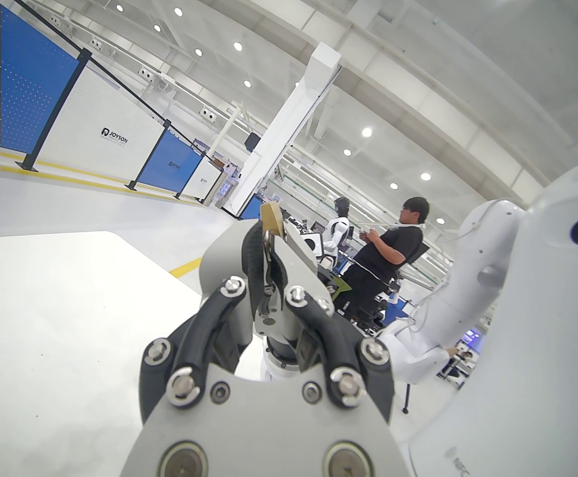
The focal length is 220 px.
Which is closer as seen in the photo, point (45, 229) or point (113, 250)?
point (113, 250)

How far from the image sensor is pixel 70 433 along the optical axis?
0.21m

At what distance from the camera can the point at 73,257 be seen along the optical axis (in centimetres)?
44.8

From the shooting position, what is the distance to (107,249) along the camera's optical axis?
55.2 centimetres

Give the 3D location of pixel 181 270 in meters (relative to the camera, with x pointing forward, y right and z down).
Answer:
(2.088, -0.893, 0.287)

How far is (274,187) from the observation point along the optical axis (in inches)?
255.37

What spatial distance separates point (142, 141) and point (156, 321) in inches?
124.94

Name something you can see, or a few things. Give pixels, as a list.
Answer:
- key (268, 246)

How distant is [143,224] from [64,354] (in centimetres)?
240.6

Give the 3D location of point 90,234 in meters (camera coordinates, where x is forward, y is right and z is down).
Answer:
(0.557, -0.489, -0.018)

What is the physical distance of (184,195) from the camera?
185.66 inches

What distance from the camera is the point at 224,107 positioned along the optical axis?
617.0 centimetres

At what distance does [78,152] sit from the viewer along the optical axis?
212.6cm

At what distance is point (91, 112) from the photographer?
1.98 meters

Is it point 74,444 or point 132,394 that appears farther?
point 132,394

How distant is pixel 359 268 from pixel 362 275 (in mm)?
67

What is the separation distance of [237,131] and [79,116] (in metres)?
4.91

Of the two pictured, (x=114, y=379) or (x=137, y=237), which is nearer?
(x=114, y=379)
